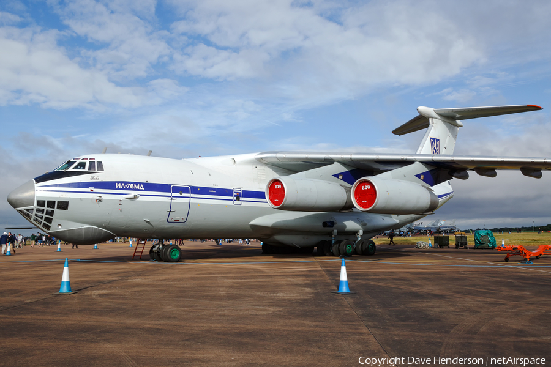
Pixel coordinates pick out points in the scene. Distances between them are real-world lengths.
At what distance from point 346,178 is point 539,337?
10519mm

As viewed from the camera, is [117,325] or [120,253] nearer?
[117,325]

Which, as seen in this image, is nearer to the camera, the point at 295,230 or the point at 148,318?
the point at 148,318

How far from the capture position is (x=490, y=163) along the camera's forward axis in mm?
12398

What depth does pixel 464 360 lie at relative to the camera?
129 inches

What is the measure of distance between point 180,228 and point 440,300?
8104 millimetres

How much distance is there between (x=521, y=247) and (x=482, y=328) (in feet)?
28.3

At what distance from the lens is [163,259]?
12125 mm

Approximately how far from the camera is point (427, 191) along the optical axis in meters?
12.9

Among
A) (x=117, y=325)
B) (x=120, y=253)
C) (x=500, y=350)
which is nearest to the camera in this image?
(x=500, y=350)

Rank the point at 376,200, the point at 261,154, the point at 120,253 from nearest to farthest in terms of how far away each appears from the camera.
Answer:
the point at 376,200 → the point at 261,154 → the point at 120,253

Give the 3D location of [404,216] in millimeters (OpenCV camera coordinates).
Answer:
(5398, 1391, 16438)

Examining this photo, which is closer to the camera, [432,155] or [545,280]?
[545,280]

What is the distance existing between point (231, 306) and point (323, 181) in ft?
26.5

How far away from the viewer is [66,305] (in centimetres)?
560

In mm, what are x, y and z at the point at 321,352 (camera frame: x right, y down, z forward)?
(404, 1496, 3496)

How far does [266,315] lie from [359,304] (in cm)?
141

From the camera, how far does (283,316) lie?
485cm

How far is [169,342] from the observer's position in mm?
3803

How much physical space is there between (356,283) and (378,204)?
458cm

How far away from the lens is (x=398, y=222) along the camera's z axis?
53.4ft

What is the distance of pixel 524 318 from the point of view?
15.1 ft

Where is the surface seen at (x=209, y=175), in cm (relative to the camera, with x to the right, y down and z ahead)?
(-212, -27, 1270)
